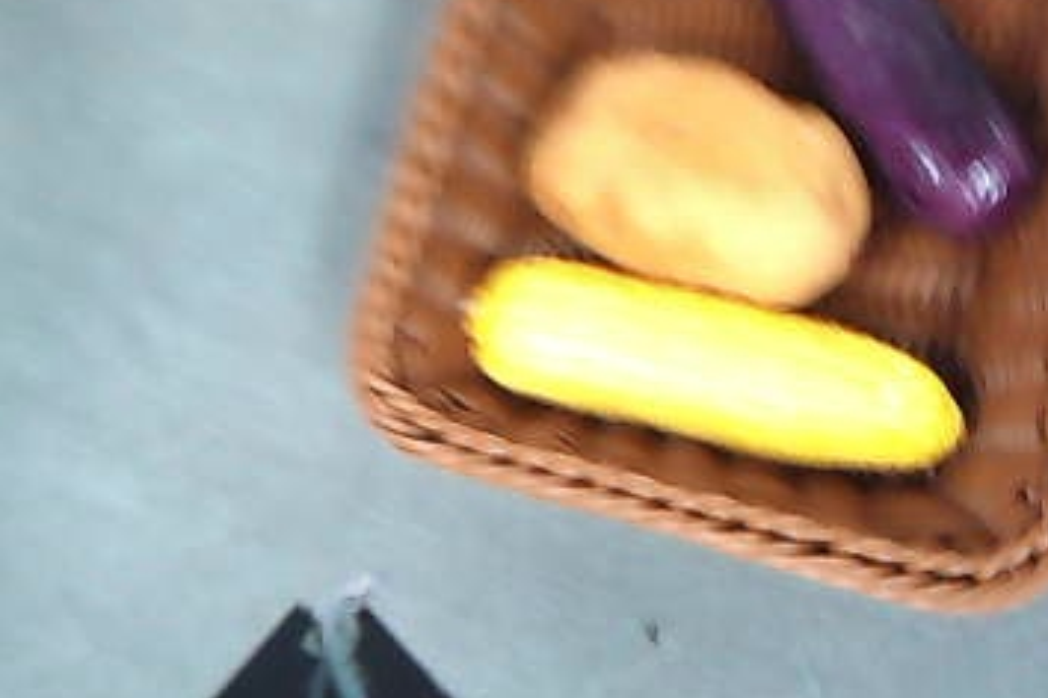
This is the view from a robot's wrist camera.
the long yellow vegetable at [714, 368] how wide Approx. 3.8 centimeters.
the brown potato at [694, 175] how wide Approx. 5.9 centimeters.
